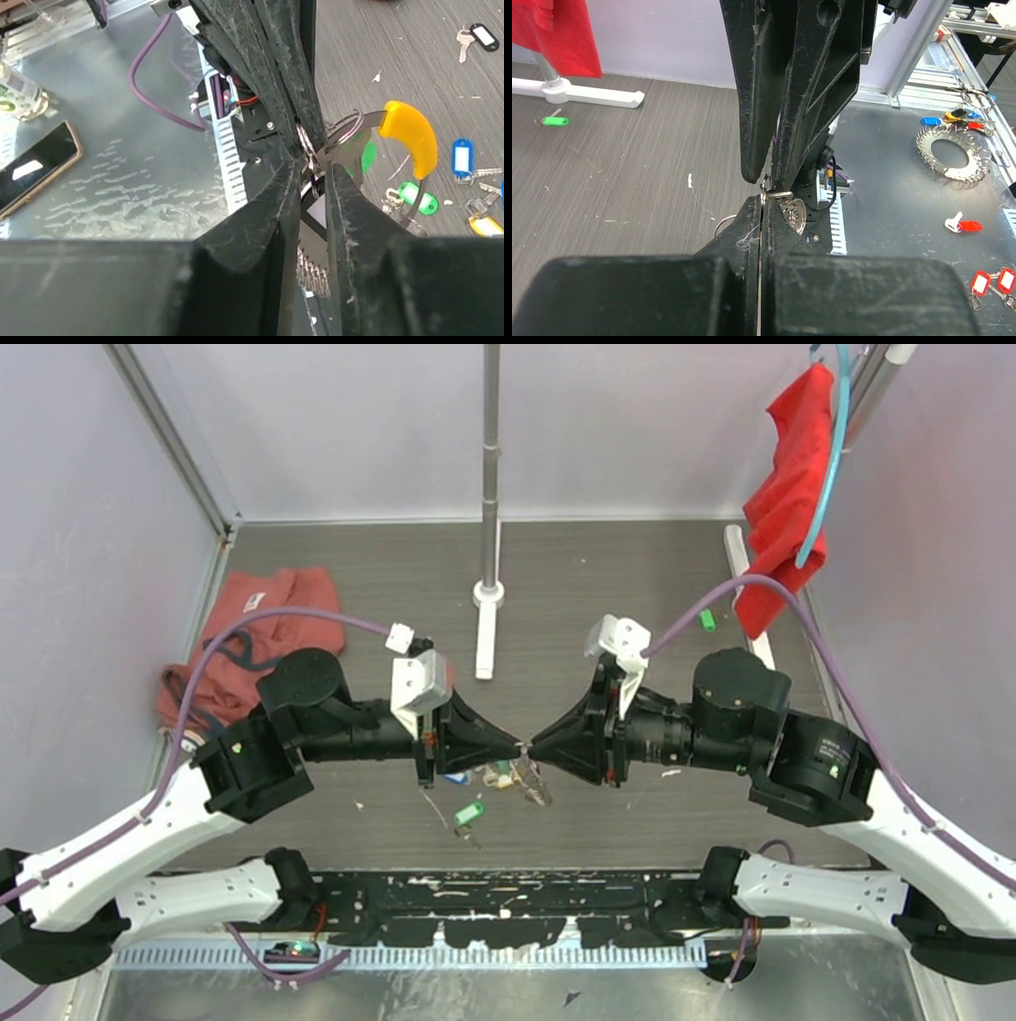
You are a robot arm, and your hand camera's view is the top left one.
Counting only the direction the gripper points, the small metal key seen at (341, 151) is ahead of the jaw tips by 1.3 cm.
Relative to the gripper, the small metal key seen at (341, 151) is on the right.
